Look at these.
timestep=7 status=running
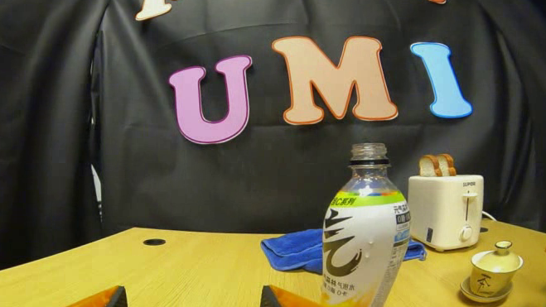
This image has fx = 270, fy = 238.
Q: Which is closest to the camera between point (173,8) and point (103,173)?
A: point (103,173)
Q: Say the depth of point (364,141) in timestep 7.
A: approx. 898 mm
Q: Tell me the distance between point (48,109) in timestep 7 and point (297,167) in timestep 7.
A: approx. 1010 mm
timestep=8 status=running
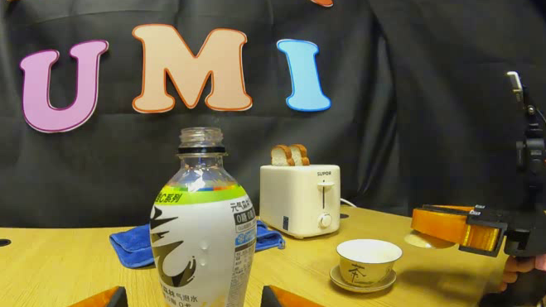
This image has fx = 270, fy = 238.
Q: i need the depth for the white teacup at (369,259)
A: approx. 339 mm
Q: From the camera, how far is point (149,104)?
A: approx. 798 mm
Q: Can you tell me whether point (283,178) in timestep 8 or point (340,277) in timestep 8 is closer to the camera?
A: point (340,277) in timestep 8
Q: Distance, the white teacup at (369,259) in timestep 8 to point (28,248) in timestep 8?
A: approx. 662 mm
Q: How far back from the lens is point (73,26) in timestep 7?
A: approx. 886 mm
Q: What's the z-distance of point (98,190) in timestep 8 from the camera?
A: approx. 707 mm
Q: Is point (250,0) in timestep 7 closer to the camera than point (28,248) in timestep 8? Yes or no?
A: no
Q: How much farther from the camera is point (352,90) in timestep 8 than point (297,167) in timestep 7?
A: 223 mm
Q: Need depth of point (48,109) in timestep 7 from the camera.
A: approx. 766 mm
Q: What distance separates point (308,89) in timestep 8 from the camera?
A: approx. 1058 mm
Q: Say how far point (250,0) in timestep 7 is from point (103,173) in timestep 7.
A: approx. 1086 mm
